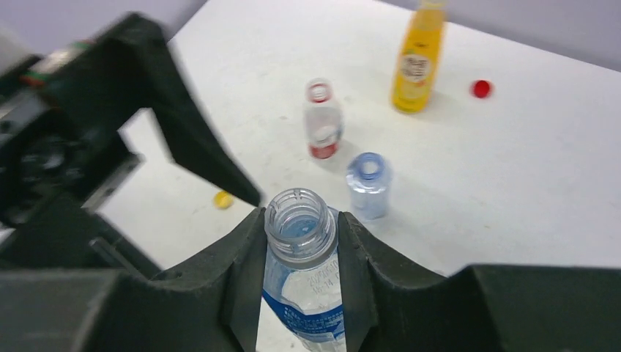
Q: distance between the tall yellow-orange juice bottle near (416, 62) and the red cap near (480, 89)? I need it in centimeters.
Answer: A string stretched from the tall yellow-orange juice bottle near (416, 62) to the red cap near (480, 89) would measure 17.8 centimetres.
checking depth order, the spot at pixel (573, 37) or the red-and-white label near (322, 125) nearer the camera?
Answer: From the camera's viewpoint, the closer of the spot at pixel (573, 37) and the red-and-white label near (322, 125) is the red-and-white label near (322, 125).
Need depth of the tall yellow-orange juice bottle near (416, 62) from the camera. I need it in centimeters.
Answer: The distance between the camera and the tall yellow-orange juice bottle near (416, 62) comes out to 46.4 centimetres.
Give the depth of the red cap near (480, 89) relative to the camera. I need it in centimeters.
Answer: The depth of the red cap near (480, 89) is 56.2 centimetres.
